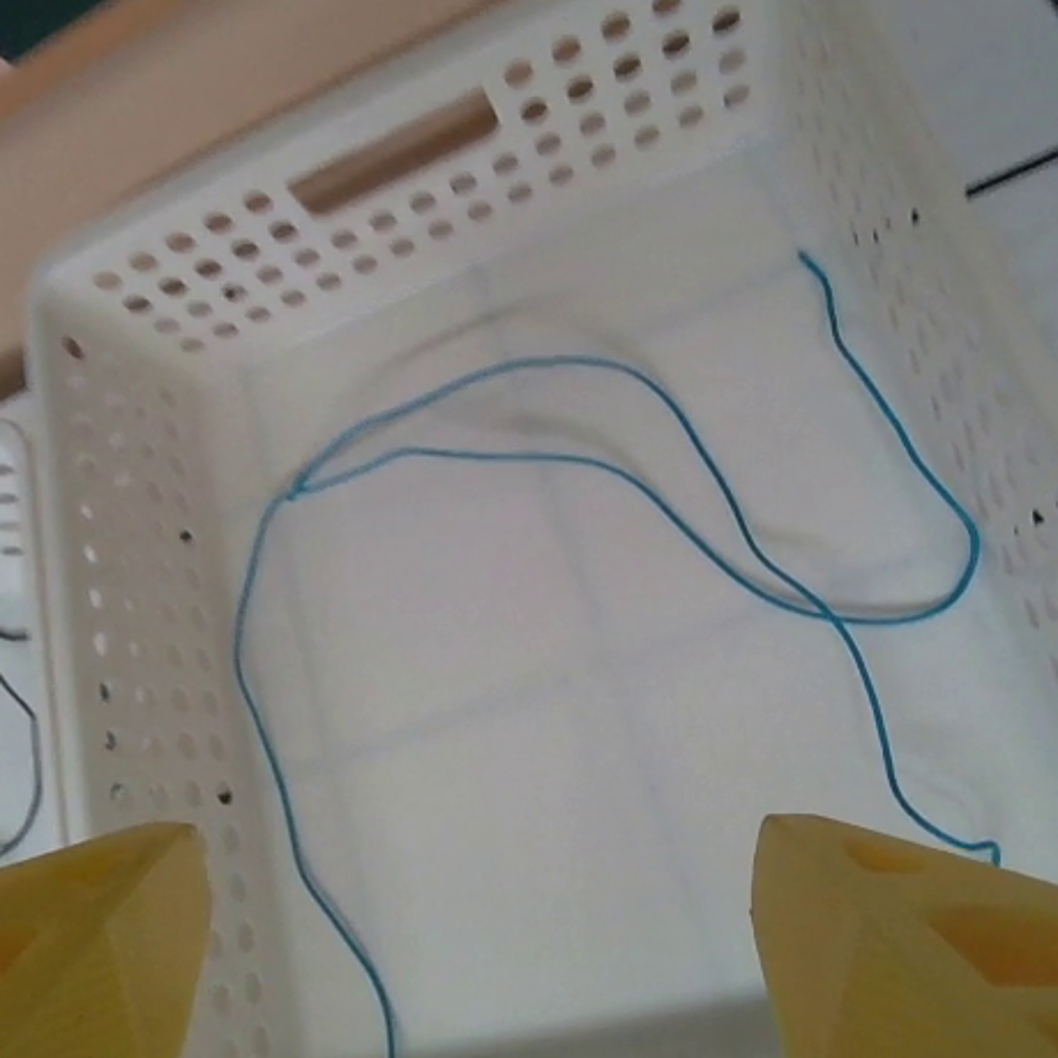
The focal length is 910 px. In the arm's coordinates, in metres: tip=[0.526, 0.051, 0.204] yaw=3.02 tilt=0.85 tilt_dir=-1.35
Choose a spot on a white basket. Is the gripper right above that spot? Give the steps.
White basket: pixel (542, 727)
Going straight down, the gripper lands at: (706, 841)
Gap right in the picture ≈ -0.047 m
Gap up in the picture ≈ 0.035 m
Picture right, in the arm's axes = (cos(yaw), sin(yaw)) = (cos(3.02), sin(3.02)) = (-0.993, 0.121)
Picture up, in the arm's axes = (-sin(yaw), cos(yaw)) = (-0.121, -0.993)
Move = gap right × picture right + gap up × picture up = -0.047 × (-0.993, 0.121) + 0.035 × (-0.121, -0.993) = (0.042, -0.040) m
Goal = tip + move = (0.526, 0.051) + (0.042, -0.040) = (0.568, 0.011) m
Distance to move = √(0.042² + (-0.040)²) = 0.058 m
Lined up (within 0.02 m)? 0.058 ≥ 0.02, so no
